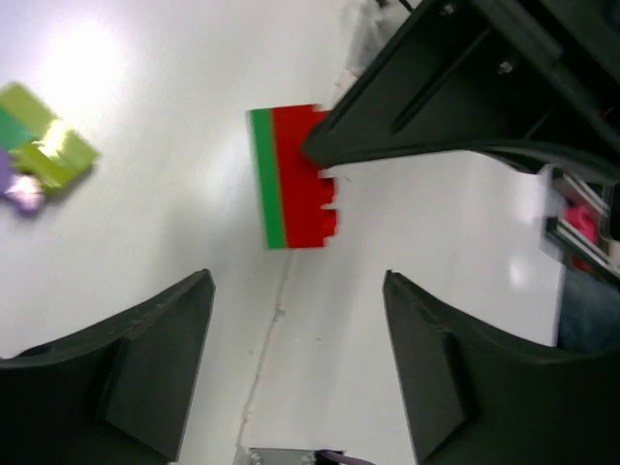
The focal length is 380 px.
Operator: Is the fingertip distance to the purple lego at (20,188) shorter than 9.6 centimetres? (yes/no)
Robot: No.
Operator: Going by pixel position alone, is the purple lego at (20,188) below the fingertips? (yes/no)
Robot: No.
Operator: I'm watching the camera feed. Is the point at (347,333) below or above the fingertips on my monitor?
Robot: Below.
